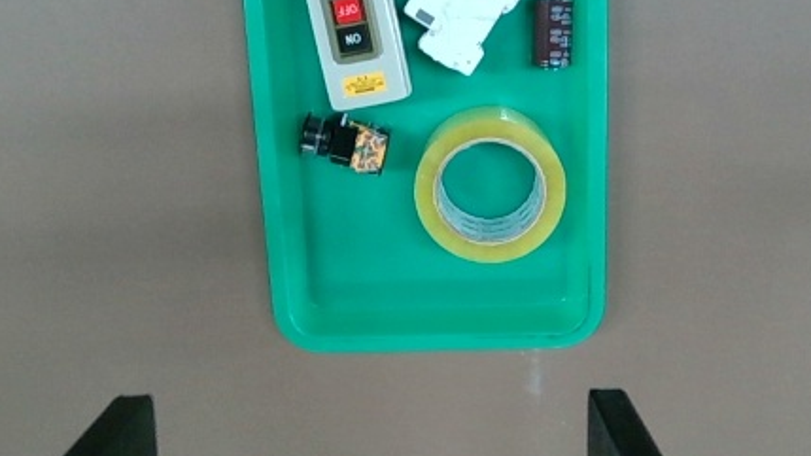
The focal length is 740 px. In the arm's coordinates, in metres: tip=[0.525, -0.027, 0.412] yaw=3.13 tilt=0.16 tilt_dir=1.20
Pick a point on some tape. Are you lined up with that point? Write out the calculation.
Tape: pixel (501, 239)
Spot straight below the gripper: (438, 83)
Offset right in the picture ≈ 0.047 m
Offset up in the picture ≈ -0.110 m
Picture right, in the arm's axes = (cos(yaw), sin(yaw)) = (cos(3.13), sin(3.13)) = (-1.000, 0.012)
Picture up, in the arm's axes = (-sin(yaw), cos(yaw)) = (-0.012, -1.000)
Move = offset right · picture right + offset up · picture up = 0.047 · (-1.000, 0.012) + (-0.110) · (-0.012, -1.000) = (-0.046, 0.111) m
Target = tip + move = (0.525, -0.027) + (-0.046, 0.111) = (0.479, 0.084) m
Length of the move = √((-0.046)² + 0.111²) = 0.120 m
Lined up (within 0.02 m)? 0.120 ≥ 0.02, so no
